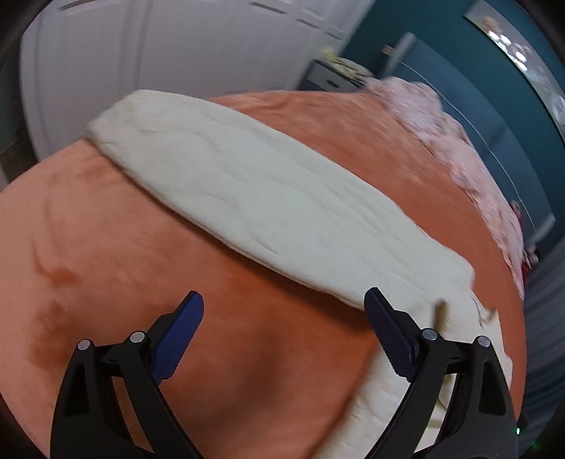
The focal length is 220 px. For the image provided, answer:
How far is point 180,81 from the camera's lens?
0.715 m

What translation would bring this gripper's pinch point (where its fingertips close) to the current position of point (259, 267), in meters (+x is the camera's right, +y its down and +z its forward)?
(-0.019, -0.004, 0.042)

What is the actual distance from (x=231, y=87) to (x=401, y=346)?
1.291m

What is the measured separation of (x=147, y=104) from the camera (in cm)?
19.3

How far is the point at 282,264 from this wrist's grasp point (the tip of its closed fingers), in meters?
0.029

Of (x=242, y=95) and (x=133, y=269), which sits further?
(x=242, y=95)

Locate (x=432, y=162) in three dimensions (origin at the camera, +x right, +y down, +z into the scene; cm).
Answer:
(67.1, -29.6, 76.8)

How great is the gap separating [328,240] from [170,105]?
23.9 centimetres

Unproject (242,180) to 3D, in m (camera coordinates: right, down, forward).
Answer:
(-0.037, -0.044, 0.191)

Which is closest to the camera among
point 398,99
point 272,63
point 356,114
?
point 356,114

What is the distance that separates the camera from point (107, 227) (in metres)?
0.128

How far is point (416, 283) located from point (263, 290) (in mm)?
172

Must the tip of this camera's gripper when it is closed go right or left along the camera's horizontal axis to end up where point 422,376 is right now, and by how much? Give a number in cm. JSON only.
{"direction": "right", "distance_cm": 4.4}

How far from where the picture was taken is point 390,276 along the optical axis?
19.2 centimetres

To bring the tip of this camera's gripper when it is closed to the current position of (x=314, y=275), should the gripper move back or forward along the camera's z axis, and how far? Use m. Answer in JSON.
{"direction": "forward", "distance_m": 0.028}

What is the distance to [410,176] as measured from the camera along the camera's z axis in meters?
0.477

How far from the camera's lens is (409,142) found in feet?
2.403

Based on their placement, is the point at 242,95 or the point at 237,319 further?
the point at 242,95

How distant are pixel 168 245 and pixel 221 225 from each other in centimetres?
4.4

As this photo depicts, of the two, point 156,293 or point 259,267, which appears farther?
point 259,267

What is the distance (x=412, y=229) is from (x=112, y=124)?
39.2cm

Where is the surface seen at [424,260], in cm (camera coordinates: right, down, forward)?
(18.3, 4.1, 23.5)

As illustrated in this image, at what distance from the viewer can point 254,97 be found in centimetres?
33.7

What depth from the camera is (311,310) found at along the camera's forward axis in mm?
171

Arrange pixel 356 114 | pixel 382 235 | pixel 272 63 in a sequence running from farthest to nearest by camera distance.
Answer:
pixel 272 63
pixel 356 114
pixel 382 235

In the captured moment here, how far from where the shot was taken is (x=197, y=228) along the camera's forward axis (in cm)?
16.6

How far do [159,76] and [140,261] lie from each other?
2.941 feet
